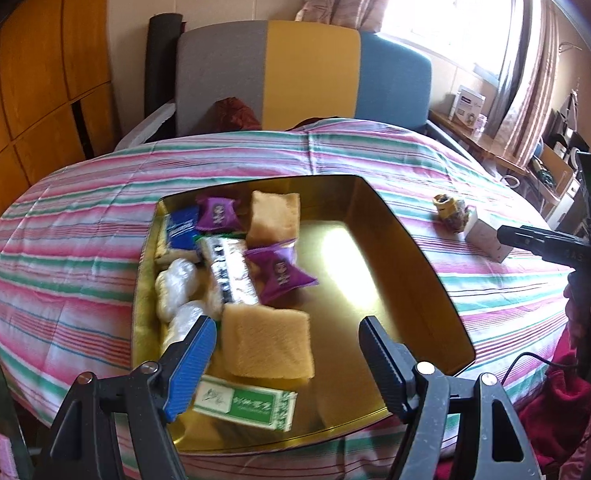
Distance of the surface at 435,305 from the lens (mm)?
209 millimeters.

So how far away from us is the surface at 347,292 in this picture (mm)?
251 millimeters.

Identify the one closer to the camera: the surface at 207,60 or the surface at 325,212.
The surface at 325,212.

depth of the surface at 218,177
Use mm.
383 millimeters.

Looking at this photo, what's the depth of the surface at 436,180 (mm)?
480 millimeters.

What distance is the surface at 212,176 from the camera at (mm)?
384 millimeters.

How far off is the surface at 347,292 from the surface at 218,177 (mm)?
279 millimeters.

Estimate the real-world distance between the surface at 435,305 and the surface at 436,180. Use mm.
385 millimeters.

